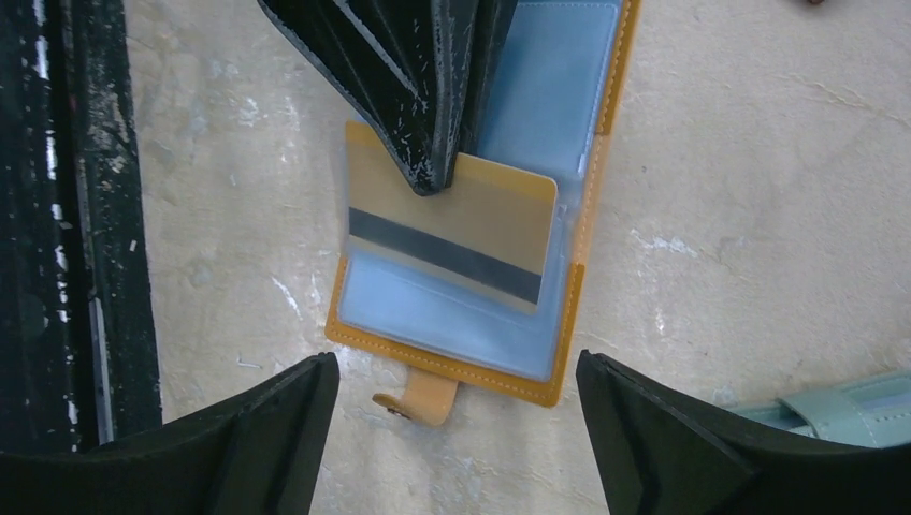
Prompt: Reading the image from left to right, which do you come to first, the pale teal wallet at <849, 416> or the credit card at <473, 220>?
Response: The credit card

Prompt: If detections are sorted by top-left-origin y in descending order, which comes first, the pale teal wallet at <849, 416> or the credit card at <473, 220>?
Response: The pale teal wallet

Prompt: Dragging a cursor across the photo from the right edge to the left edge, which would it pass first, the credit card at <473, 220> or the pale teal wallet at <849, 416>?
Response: The pale teal wallet

